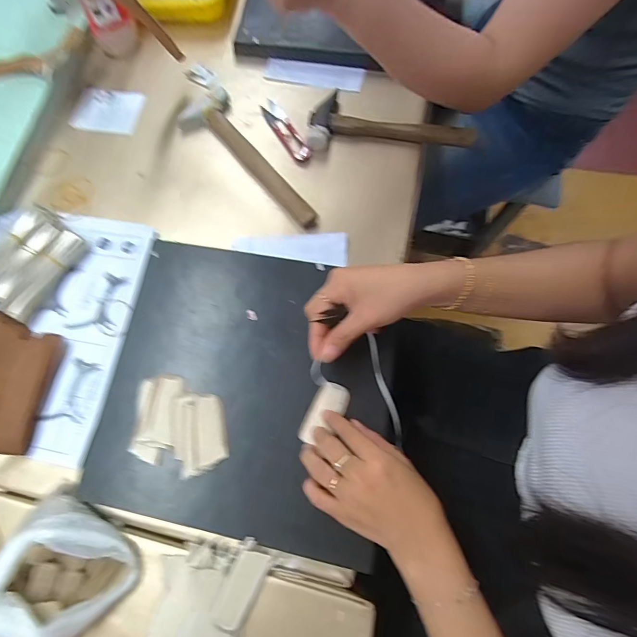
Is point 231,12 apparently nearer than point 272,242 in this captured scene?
No

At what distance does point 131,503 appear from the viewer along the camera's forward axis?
0.36 m

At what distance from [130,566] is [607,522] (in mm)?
384

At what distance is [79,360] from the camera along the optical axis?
1.376 feet

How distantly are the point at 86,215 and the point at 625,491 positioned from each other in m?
0.60

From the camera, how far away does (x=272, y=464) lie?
0.38 m

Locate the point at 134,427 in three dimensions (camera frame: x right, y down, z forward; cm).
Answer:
(-19.5, 11.5, 37.6)

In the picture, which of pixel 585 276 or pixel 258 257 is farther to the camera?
pixel 258 257

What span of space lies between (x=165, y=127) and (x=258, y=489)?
502 mm

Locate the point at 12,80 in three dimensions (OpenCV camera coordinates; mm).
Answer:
(-439, -341, 496)

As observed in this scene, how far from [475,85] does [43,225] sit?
547 millimetres

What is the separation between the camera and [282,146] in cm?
51.9

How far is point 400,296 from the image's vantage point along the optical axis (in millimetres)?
344

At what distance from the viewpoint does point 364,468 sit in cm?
33.0

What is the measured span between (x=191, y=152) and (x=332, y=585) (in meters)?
0.55

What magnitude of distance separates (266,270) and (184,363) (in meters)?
0.14

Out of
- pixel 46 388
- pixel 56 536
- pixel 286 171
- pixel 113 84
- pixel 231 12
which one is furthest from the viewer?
pixel 231 12

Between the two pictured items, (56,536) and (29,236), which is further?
(29,236)

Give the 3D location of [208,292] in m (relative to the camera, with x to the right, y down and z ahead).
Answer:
(-0.131, -0.030, 0.430)

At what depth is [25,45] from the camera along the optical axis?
21.88 inches

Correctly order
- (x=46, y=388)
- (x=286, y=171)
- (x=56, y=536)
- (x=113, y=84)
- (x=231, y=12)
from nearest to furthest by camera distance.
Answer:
(x=56, y=536), (x=46, y=388), (x=286, y=171), (x=113, y=84), (x=231, y=12)

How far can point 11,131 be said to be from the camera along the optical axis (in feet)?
1.62

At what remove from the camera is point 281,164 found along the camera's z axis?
50.7cm
